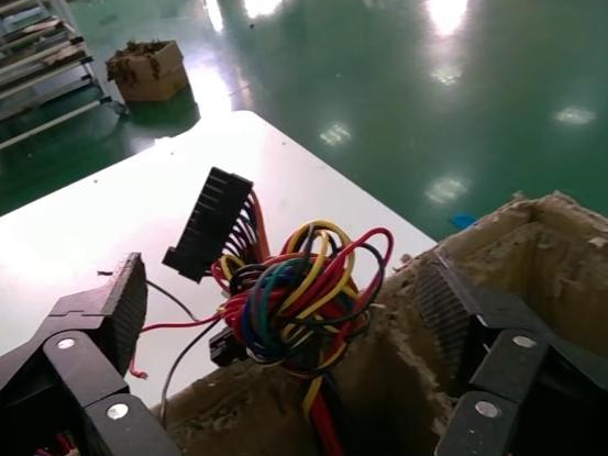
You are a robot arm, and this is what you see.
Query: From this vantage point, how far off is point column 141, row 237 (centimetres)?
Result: 71.9 cm
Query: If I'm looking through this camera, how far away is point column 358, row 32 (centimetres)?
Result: 307.4 cm
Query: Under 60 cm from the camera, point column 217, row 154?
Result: No
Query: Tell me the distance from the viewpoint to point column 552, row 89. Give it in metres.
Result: 2.183 m
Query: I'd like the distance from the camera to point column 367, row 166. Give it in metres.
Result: 1.968 m
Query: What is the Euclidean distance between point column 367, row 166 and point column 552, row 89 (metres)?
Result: 0.895 m
